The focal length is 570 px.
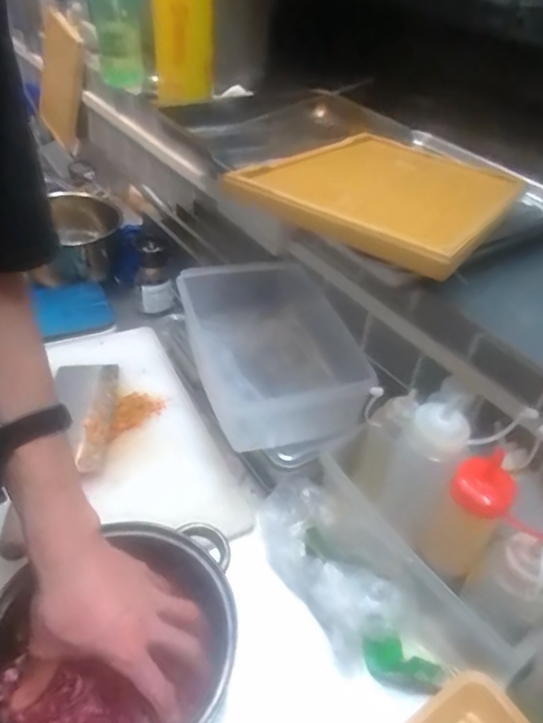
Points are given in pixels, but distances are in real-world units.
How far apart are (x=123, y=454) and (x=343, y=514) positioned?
0.958 ft

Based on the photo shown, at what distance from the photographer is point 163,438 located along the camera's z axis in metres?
0.757

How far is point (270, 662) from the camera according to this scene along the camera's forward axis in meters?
0.644

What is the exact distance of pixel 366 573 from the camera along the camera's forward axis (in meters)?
0.585

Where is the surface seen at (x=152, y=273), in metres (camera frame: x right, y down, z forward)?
(-0.194, -0.144, 0.922)

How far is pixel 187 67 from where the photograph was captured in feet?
3.157

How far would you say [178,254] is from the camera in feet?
3.135

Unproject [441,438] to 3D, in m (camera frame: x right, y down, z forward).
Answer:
(0.162, 0.074, 0.539)

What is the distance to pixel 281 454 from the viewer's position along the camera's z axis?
68.7 cm

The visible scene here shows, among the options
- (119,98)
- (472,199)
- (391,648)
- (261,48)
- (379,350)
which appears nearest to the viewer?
(391,648)

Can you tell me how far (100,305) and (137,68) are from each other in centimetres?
53.0

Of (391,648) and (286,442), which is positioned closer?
(391,648)

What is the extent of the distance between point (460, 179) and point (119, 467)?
58.5 cm

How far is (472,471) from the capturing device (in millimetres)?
527

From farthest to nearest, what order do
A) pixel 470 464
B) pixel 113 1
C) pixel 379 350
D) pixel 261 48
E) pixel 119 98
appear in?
pixel 261 48 > pixel 119 98 > pixel 113 1 > pixel 379 350 > pixel 470 464

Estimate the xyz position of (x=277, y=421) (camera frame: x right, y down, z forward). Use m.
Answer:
(0.008, 0.075, 0.713)

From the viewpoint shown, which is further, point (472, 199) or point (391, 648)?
point (472, 199)

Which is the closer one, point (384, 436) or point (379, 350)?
point (384, 436)

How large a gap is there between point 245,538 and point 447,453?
286 mm

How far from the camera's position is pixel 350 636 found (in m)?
0.565

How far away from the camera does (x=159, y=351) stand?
87.2cm

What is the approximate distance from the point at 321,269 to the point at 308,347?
117 millimetres

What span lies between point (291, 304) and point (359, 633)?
477mm
